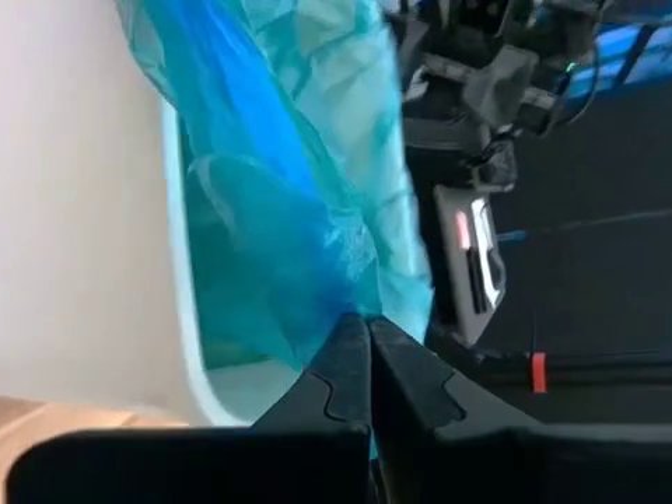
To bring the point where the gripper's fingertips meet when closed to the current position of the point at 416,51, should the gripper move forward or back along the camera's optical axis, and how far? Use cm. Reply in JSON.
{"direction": "forward", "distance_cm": 27.3}

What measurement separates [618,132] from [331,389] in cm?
200.6

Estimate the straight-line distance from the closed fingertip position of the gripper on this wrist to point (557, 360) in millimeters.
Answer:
566

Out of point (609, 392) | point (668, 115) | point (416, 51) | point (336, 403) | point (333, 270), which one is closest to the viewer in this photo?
point (336, 403)

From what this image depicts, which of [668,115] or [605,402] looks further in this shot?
[668,115]

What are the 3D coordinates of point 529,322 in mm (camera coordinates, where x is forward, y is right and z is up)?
(1868, 795, -291)

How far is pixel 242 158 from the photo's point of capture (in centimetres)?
12.1

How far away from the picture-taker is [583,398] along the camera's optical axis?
575 millimetres

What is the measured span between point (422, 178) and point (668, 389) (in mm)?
571

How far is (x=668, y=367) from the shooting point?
20.72 inches

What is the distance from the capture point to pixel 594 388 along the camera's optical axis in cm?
56.6

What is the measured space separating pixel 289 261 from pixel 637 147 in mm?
1963

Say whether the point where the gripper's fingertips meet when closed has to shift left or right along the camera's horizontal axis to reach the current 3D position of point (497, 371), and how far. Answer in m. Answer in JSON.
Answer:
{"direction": "right", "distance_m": 0.212}

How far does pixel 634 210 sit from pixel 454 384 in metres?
1.971

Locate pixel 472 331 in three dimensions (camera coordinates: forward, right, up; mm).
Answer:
(1006, 301, -175)

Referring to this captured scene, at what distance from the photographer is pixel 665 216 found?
1662 millimetres

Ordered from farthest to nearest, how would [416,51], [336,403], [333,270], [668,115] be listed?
[668,115], [416,51], [333,270], [336,403]

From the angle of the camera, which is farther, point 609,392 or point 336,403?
point 609,392

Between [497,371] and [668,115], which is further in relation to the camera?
[668,115]

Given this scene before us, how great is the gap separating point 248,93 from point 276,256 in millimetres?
44

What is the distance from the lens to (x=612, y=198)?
172.7 cm

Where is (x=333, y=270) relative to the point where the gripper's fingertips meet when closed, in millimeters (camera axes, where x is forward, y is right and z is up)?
(11, -9, 15)

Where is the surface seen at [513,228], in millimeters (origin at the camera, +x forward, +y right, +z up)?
(1880, 728, 94)

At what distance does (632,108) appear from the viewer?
66.03 inches

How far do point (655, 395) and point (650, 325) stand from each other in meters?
1.384

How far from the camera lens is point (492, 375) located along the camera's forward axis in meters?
0.622

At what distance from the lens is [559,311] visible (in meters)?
1.821
